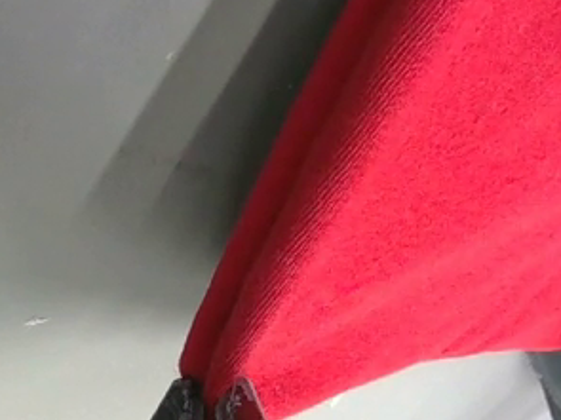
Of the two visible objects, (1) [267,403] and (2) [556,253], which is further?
(2) [556,253]

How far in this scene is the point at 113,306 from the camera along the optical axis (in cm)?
15.3

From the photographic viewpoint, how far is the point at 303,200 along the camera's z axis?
0.428ft

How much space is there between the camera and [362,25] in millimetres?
129

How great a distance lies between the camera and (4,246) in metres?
0.125

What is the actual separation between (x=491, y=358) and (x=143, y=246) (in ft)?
0.744

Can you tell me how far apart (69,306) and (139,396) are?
4.7 centimetres

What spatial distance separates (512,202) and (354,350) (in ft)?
0.180

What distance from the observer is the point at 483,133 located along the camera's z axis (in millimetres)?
165

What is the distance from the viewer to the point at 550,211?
0.212 meters

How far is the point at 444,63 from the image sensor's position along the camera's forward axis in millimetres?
136

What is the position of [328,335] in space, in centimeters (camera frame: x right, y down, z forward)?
(1.1, 3.1, 18.2)

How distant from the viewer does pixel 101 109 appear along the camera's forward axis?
0.391 ft

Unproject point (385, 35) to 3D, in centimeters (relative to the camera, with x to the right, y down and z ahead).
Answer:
(1.6, -2.8, 12.6)

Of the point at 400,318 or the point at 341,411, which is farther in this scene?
the point at 341,411

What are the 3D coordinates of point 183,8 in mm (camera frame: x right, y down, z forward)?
(-15, -31, 117)

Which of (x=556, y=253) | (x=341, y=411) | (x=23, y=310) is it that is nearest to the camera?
(x=23, y=310)

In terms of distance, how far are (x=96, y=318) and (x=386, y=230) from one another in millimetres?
65

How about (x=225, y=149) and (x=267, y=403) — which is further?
(x=267, y=403)

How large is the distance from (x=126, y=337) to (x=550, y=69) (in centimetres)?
10.7

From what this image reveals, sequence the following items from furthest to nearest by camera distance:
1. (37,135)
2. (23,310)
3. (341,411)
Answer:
1. (341,411)
2. (23,310)
3. (37,135)

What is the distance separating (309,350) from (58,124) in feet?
0.295

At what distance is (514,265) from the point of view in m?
0.228
